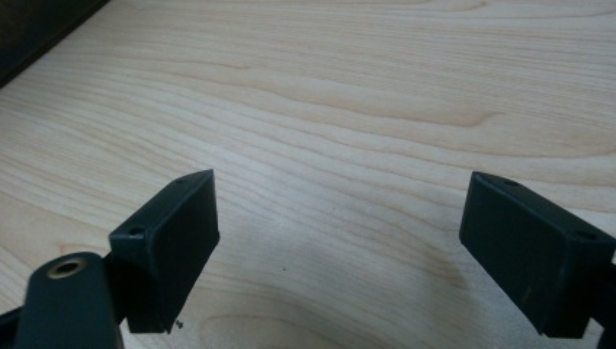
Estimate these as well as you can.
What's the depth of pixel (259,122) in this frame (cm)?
16.3
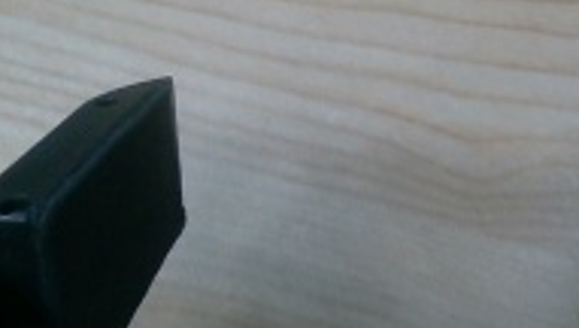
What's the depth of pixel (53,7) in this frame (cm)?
16.1
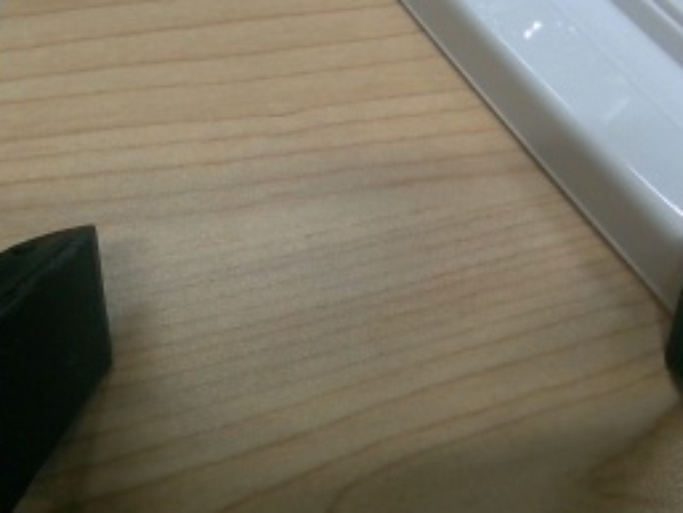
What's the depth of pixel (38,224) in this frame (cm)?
10.5
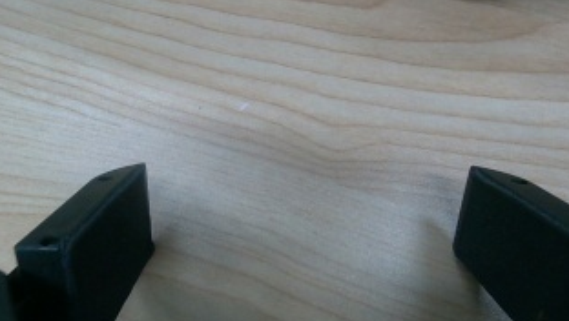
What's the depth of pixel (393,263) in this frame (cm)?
10.2
